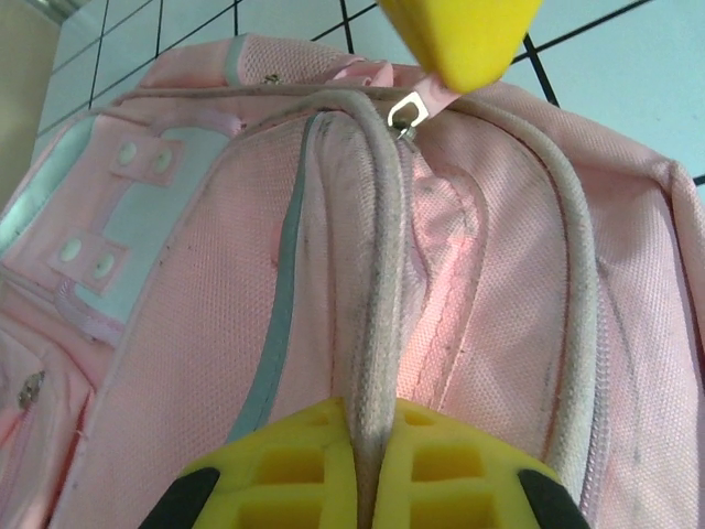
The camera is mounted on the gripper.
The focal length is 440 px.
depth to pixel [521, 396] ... 10.1 cm
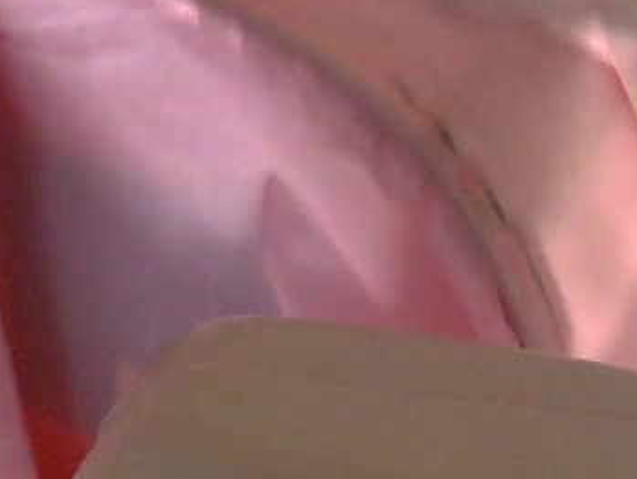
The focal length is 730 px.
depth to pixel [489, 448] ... 6.2 cm
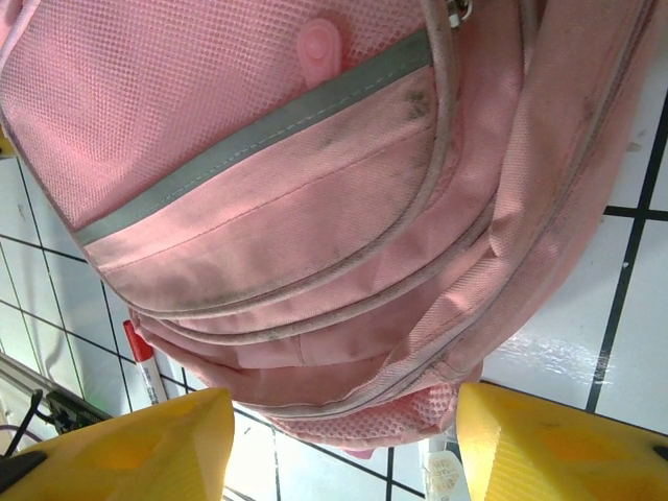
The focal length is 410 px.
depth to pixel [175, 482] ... 6.4 cm
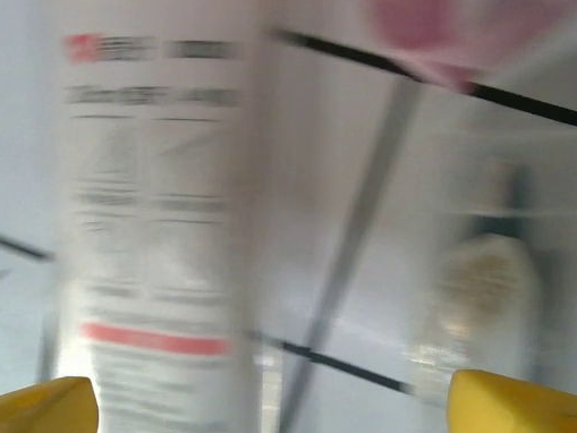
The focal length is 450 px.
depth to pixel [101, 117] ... 15.0 cm
